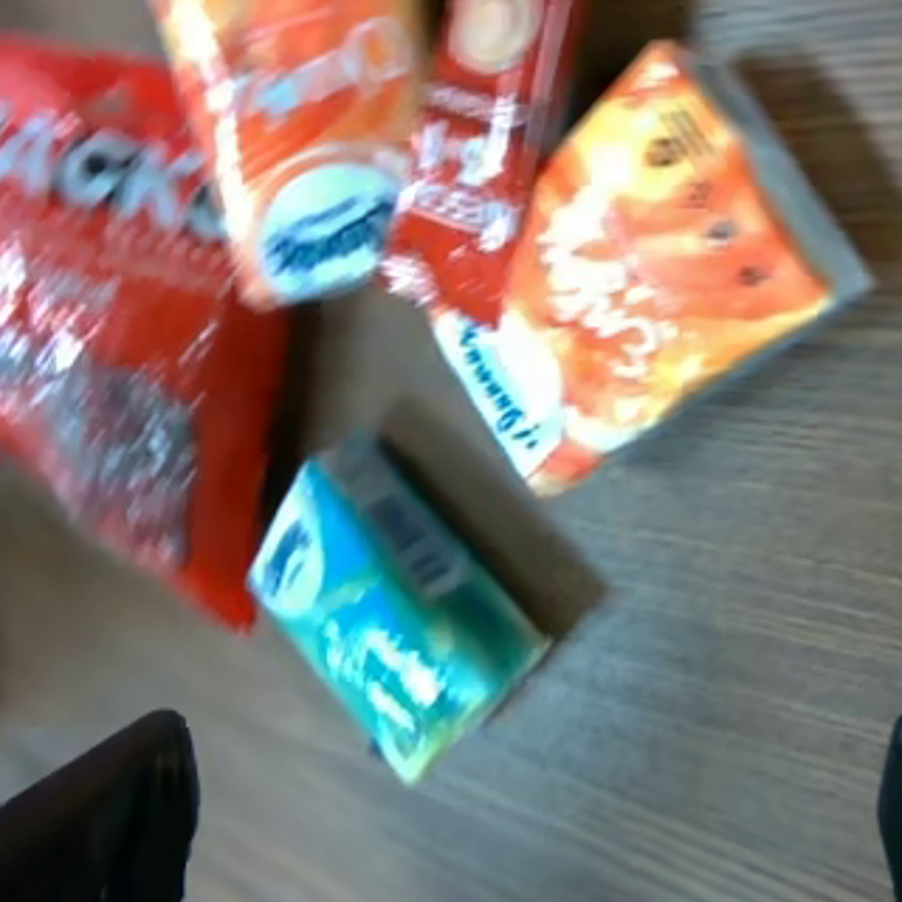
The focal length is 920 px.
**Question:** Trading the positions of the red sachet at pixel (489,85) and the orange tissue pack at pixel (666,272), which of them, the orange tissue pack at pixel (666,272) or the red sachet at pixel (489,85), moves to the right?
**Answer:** the red sachet

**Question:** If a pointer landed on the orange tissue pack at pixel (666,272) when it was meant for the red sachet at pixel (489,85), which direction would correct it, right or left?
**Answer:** left

